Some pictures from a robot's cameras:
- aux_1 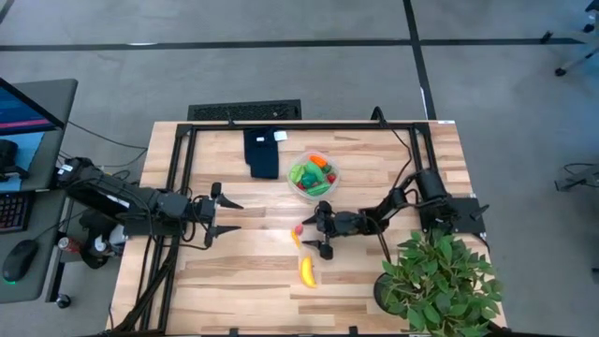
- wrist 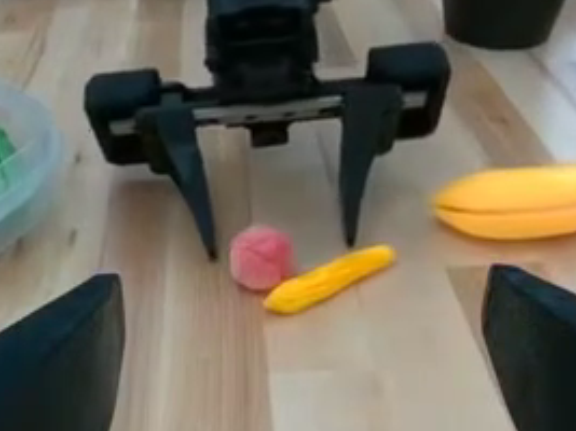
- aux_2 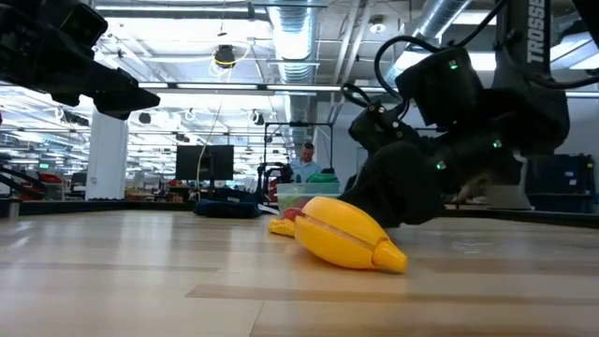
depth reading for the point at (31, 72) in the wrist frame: 20.3 inches
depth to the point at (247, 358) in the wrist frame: 11.5 inches
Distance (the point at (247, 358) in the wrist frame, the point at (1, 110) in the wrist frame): 8.2 inches
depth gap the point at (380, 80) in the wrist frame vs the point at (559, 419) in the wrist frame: 10.5 inches
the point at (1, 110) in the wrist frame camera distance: 15.1 inches
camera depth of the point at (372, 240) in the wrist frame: 14.0 inches
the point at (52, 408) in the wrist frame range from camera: 3.0 inches
